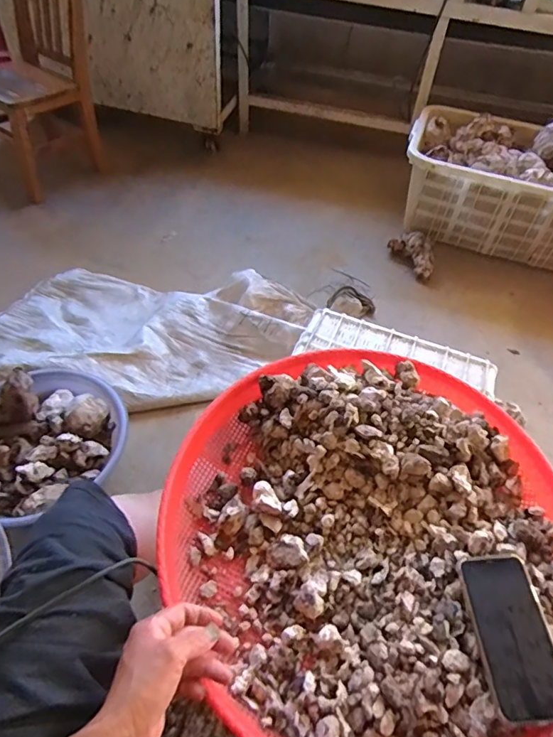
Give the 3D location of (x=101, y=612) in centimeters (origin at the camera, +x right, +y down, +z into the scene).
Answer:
(-16.2, 22.7, 48.2)

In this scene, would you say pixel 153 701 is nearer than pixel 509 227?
Yes

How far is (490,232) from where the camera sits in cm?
136.2

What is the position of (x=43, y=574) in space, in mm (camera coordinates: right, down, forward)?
(-213, 188, 476)

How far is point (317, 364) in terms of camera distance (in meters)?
0.73

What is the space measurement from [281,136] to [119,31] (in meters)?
0.69

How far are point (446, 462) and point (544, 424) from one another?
2.009 feet

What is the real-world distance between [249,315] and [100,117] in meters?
0.94

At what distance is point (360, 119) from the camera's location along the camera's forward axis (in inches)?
69.97

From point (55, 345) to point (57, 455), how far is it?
1.144ft

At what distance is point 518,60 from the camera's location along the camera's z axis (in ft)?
6.16

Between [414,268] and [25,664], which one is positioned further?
[414,268]

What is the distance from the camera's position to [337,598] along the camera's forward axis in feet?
1.84

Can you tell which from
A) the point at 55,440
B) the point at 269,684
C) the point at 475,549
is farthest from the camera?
the point at 55,440

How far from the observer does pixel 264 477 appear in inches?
25.42

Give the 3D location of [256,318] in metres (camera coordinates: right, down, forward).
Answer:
(-0.042, -0.123, 1.138)

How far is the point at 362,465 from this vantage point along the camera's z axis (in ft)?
2.07

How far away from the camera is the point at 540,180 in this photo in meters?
1.21

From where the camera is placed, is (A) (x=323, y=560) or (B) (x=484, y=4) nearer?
(A) (x=323, y=560)

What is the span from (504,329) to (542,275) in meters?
0.32

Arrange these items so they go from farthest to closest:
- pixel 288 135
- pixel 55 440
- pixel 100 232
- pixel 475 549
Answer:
pixel 288 135 > pixel 100 232 > pixel 55 440 > pixel 475 549

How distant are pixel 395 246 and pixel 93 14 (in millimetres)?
1192

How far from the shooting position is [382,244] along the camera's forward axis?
148.2 cm
